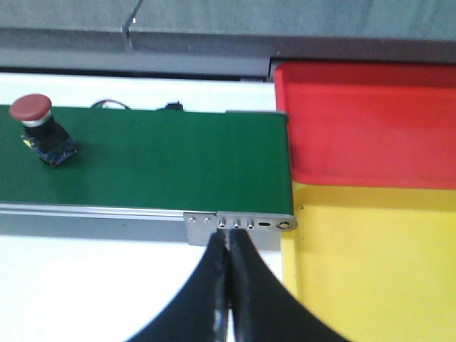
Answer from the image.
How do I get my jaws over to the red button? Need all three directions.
0.188 m left, 0.002 m up and 0.234 m forward
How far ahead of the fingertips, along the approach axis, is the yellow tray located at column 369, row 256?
roughly 0.229 m
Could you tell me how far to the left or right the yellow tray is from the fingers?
0.152 m right
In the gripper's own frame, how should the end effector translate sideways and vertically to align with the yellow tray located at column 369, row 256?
0.152 m right and 0.160 m down
